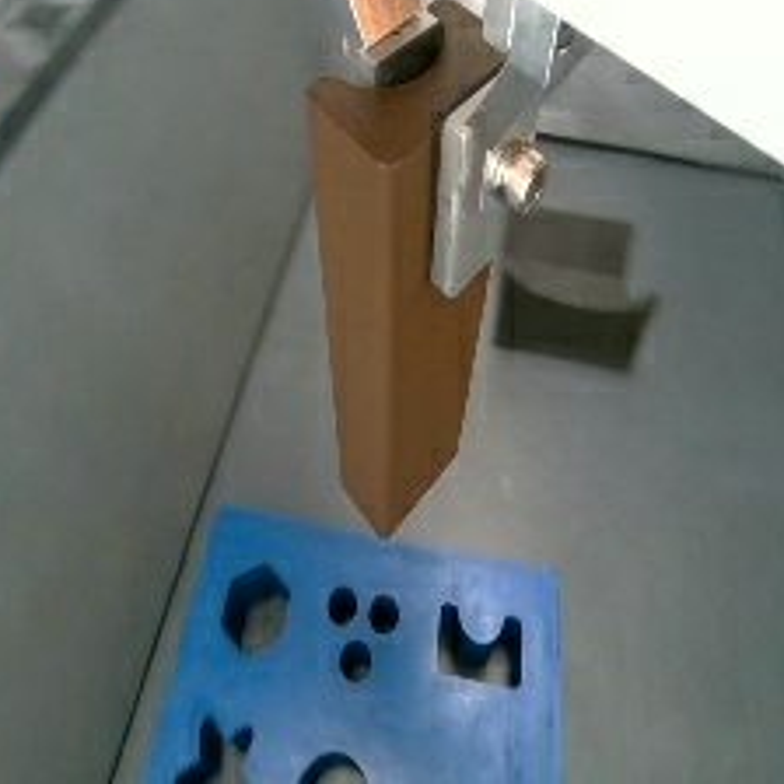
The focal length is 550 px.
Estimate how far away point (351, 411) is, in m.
0.19
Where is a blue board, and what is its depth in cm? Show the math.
Position in the image: (306, 652)
Opposite edges: (183, 647), (558, 647)
Span in the image = 558 - 183 = 375 px
Actual span ≈ 22.7 cm
Distance from the camera = focal length * actual span / span in the image = 550 * 22.7 / 375 = 33.3 cm
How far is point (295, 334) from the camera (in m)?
0.50
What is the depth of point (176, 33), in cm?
48.6
